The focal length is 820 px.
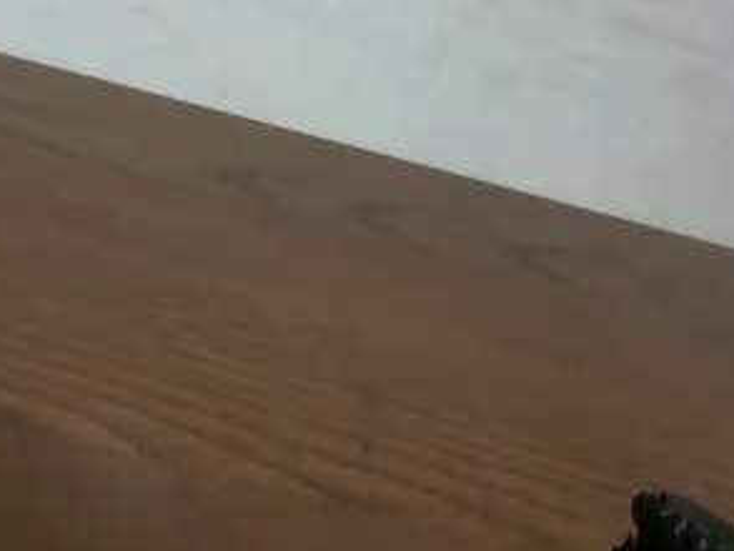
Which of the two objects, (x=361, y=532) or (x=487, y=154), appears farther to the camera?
(x=487, y=154)

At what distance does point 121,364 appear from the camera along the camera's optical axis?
348mm

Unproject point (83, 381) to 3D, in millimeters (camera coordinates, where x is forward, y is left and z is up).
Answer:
(332, 119, -45)

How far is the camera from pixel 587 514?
0.368 m

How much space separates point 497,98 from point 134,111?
263 mm

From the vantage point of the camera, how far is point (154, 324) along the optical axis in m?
0.377

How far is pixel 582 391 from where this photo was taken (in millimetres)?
444

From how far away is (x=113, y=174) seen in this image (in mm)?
477

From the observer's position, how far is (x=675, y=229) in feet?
2.205

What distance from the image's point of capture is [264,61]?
1.910ft

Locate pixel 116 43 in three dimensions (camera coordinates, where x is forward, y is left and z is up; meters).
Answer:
(0.570, 0.182, 0.168)

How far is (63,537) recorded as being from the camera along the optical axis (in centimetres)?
27.0

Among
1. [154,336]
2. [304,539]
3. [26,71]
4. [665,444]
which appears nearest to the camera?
[304,539]

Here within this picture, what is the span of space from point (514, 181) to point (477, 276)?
157 millimetres

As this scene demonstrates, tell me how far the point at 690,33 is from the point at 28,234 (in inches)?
18.22

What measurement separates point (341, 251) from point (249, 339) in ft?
0.379

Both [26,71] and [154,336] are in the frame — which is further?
[26,71]

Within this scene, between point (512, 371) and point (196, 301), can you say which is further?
point (512, 371)

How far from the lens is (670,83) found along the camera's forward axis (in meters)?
0.606

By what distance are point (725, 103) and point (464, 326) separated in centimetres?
29.9

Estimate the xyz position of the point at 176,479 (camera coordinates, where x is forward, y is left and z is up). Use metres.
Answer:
(0.307, 0.073, -0.078)

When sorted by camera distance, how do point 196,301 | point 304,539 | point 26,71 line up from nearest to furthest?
point 304,539 < point 196,301 < point 26,71

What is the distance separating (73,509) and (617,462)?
9.98 inches
